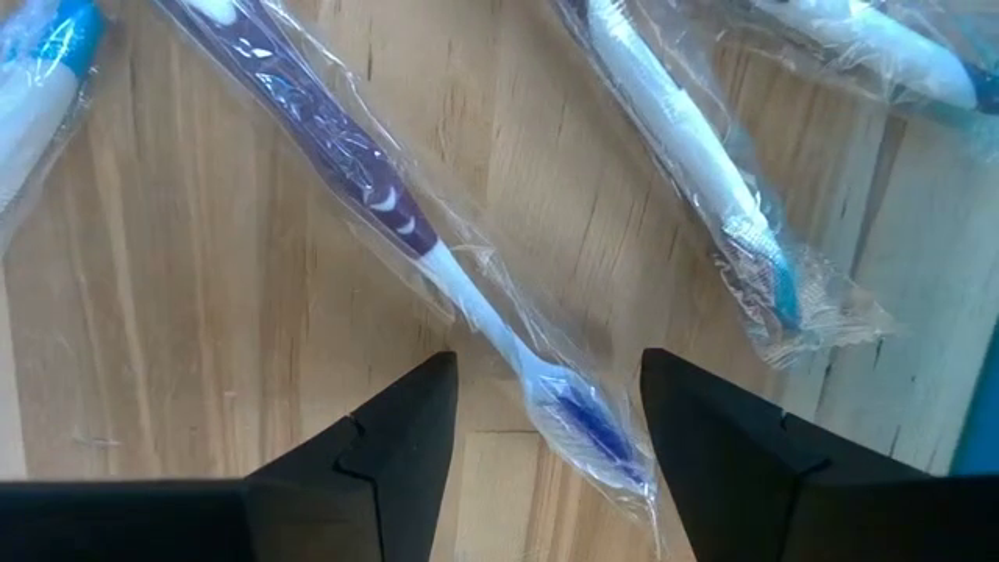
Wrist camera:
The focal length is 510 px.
A sideways reach starts at the white-and-blue toothbrush at x=687, y=142 and ends at the purple-handled toothbrush at x=351, y=163. Which image direction is that, left or right? Return JSON.
=> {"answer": "left"}
In a photo editor, should I drag the white-and-blue toothbrush at x=687, y=142 left or right to bring it horizontally closer to the purple-handled toothbrush at x=351, y=163? Return JSON.
=> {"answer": "left"}
